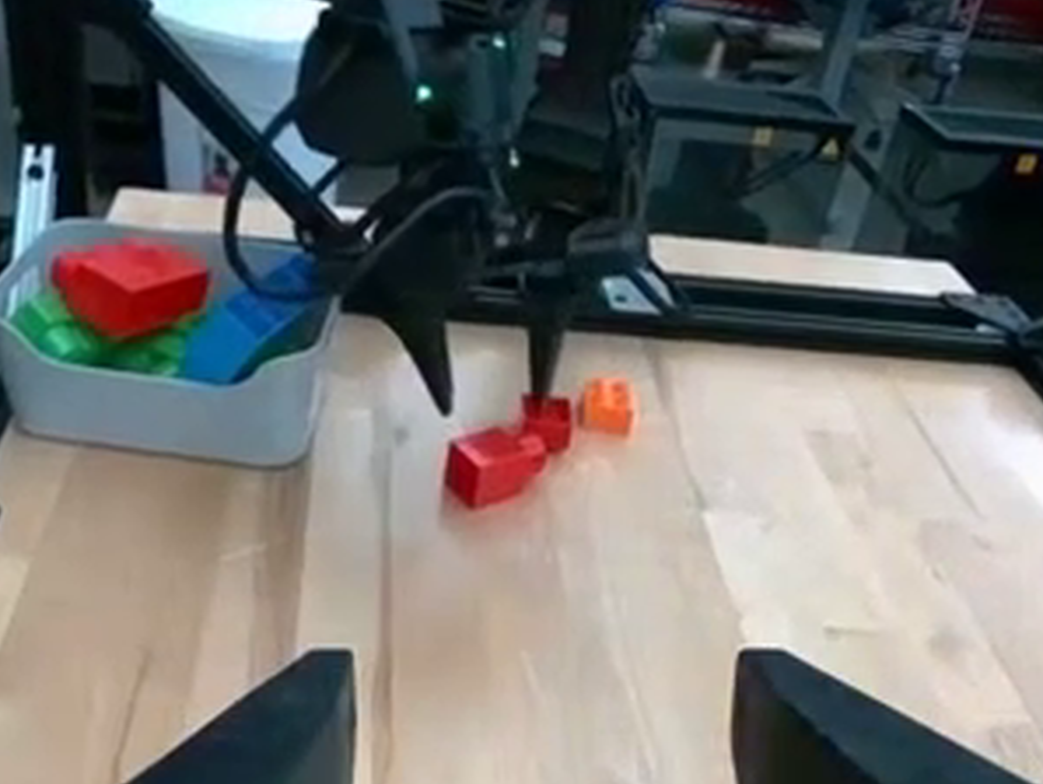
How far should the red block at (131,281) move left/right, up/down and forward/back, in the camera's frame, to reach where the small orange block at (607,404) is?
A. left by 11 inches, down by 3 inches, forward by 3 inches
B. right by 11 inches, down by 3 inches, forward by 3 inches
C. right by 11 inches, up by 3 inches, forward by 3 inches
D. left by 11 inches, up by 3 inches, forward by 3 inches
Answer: B
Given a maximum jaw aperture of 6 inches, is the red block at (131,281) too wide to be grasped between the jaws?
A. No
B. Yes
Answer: A
